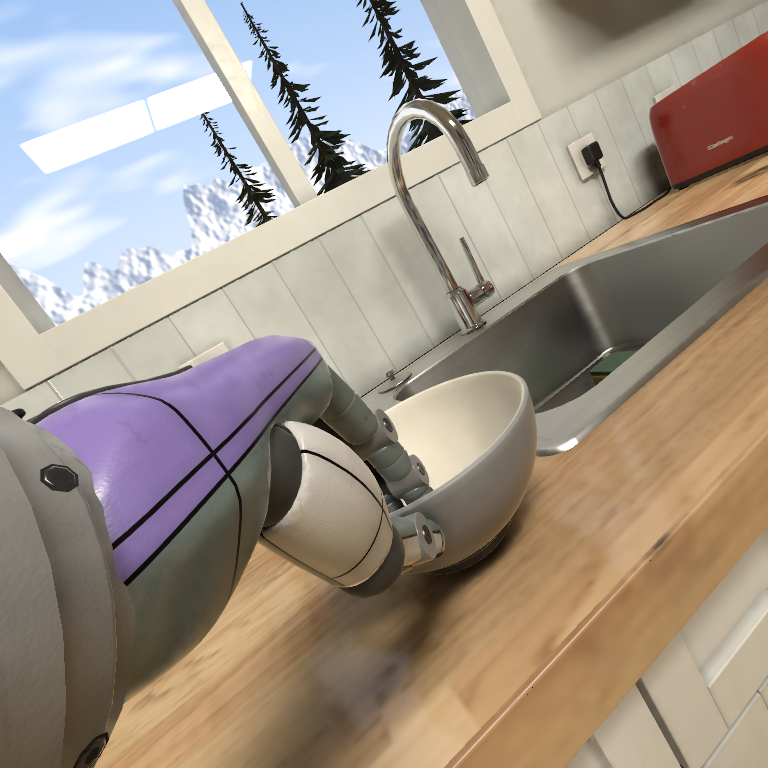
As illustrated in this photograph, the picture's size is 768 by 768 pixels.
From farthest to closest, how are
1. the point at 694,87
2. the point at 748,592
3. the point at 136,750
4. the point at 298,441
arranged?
the point at 694,87
the point at 748,592
the point at 136,750
the point at 298,441

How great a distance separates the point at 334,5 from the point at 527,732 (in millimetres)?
3280

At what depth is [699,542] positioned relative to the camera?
0.18 m

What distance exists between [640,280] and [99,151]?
2.46 m

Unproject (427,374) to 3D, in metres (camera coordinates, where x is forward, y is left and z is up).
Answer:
(0.691, -0.072, 0.016)

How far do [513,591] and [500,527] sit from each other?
0.03m

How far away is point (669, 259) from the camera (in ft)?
2.11

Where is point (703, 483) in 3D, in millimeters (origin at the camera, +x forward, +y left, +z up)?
(194, -149, -46)

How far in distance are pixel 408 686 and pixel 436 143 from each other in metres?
0.89

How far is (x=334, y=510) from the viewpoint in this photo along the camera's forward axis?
0.09 meters

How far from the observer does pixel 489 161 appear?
2.866 feet

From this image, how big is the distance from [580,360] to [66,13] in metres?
2.83

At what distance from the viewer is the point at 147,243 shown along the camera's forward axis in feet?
6.94

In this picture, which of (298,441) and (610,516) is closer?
(298,441)

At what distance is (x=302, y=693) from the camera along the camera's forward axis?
211mm

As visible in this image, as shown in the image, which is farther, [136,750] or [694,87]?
[694,87]

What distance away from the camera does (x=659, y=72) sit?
103.9 centimetres

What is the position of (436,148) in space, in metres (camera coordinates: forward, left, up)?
(0.827, -0.104, 0.468)

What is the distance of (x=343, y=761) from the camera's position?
167 mm

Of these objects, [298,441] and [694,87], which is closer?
[298,441]

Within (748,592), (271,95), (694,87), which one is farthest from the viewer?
(271,95)

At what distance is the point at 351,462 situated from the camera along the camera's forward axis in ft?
0.32

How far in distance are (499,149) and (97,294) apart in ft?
6.64
